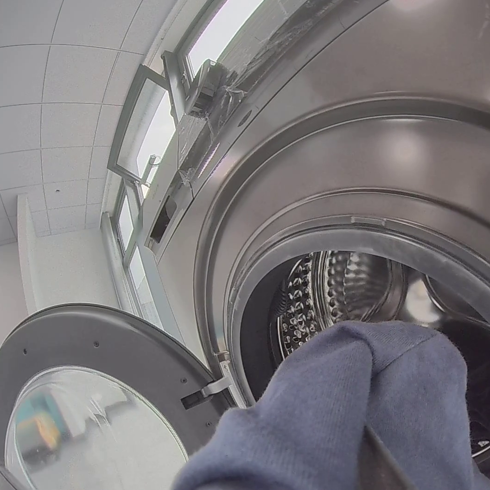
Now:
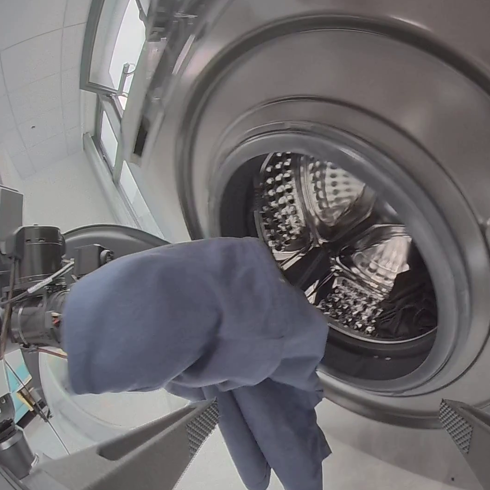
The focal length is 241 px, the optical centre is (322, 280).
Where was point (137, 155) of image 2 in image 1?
[155, 240]
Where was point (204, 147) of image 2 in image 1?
[233, 241]
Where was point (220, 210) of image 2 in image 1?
[244, 311]
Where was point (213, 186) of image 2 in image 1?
[240, 284]
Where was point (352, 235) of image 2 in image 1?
hidden
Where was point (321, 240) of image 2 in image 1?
hidden
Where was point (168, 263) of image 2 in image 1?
moved
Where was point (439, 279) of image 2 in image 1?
out of view
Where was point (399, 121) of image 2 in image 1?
[488, 215]
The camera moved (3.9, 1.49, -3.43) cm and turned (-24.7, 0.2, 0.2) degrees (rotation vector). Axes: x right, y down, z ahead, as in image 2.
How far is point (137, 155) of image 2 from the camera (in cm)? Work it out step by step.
In image 1: (155, 240)
Lens distortion: too large to triangulate
Depth by eye ~ 31.9 cm
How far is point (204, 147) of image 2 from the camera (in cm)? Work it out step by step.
In image 1: (233, 241)
Lens distortion: too large to triangulate
Depth by eye ~ 22.2 cm
